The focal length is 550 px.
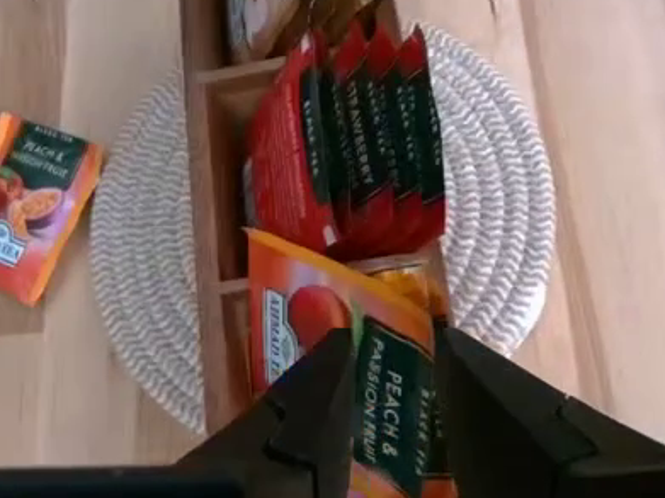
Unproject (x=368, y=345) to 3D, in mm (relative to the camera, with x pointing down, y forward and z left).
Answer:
(26, 145, -10)

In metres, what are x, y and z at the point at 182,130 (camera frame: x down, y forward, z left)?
(-0.054, 0.252, 0.067)

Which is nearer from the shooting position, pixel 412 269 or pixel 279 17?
pixel 412 269

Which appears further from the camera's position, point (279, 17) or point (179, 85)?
point (179, 85)

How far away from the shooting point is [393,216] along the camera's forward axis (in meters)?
0.155

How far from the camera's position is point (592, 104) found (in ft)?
0.762

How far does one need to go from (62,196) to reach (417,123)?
0.570 ft

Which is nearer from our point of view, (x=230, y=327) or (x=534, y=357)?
(x=230, y=327)

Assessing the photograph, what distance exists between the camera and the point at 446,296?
0.163m

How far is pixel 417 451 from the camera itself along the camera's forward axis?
0.138 metres

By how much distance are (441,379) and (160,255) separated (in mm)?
169

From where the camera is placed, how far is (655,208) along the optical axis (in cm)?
21.7

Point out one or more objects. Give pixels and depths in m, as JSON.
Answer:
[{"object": "orange tea sachet", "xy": [325, 311], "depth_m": 0.150}]

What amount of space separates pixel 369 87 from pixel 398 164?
0.084 feet

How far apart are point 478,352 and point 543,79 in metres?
0.187

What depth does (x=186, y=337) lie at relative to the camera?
0.226 m

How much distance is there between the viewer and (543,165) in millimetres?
222

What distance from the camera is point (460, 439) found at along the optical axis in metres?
0.087
